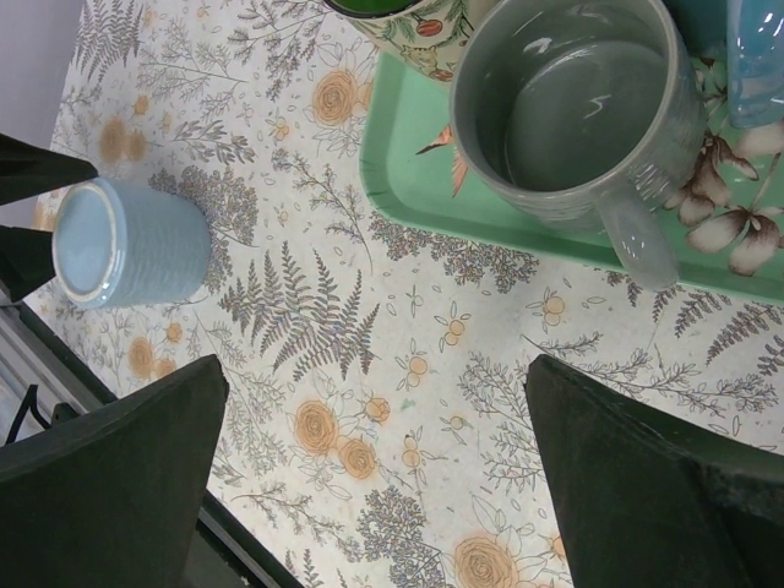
Prompt: From the camera's view, which of left or right makes the statement 'the grey mug located at (x=580, y=121) lies to the ___ of the handle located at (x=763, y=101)' untrue?
Response: right

Prompt: Which direction, right or left, do you sweep the blue mug located at (x=741, y=31) to get it farther from the gripper, as the camera sees it?
Response: right

Prompt: In the image, which direction should the handle be nudged to increase its distance from the grey mug located at (x=580, y=121), left or right?
Response: right

Prompt: Turning the image 90 degrees counterclockwise, in which half would the blue mug located at (x=741, y=31) land, top or bottom?
Response: top

